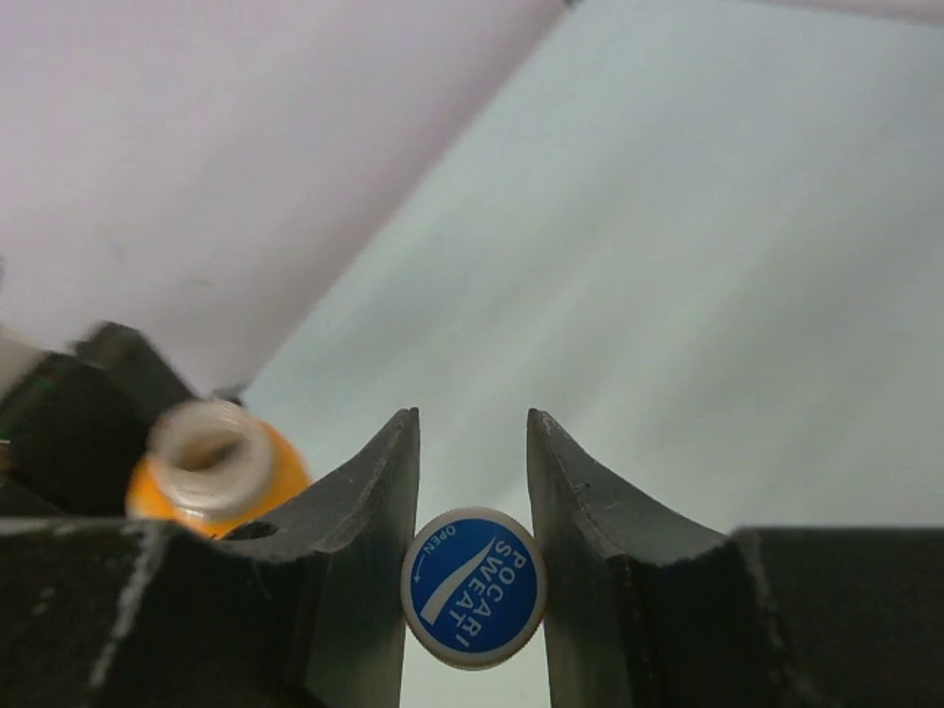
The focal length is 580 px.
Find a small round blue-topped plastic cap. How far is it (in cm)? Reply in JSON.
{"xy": [474, 587], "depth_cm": 10.3}
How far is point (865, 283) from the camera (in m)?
0.399
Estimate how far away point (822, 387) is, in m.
0.387
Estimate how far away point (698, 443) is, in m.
0.417
